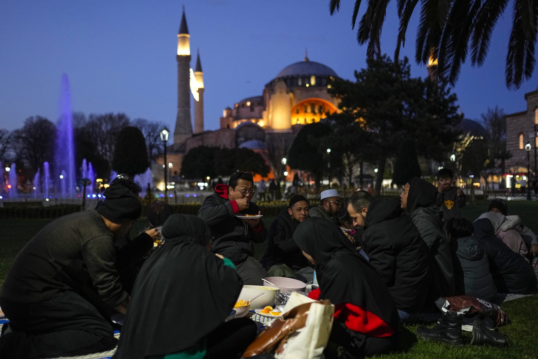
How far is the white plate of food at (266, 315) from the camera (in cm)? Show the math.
Edge pixels: (254, 311), (280, 315)
True size parallel to the image plane ≈ 22.3 cm
Size in the image = √((280 − 254)² + (315 − 311)²) = 26 px
Focal length ≈ 480 px
Distance = focal length × true size ÷ size in the image = 480 × 22.3 ÷ 26 = 411.7 cm
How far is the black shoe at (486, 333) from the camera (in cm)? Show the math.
Edge pixels: (470, 340), (506, 339)
True size parallel to the image plane ≈ 27.6 cm
Size in the image = √((506 − 470)² + (340 − 339)²) = 36 px
Distance = focal length × true size ÷ size in the image = 480 × 27.6 ÷ 36 = 368.0 cm
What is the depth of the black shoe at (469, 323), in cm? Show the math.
Edge pixels: (462, 324), (493, 322)
True size parallel to the image plane ≈ 27.1 cm
Size in the image = √((493 − 462)² + (324 − 322)²) = 31 px
Distance = focal length × true size ÷ size in the image = 480 × 27.1 ÷ 31 = 419.6 cm
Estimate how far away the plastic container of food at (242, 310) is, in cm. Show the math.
Edge pixels: (241, 299), (241, 317)
True size parallel to the image plane ≈ 13.8 cm
Size in the image = 317 − 299 = 18 px
Distance = focal length × true size ÷ size in the image = 480 × 13.8 ÷ 18 = 368.0 cm
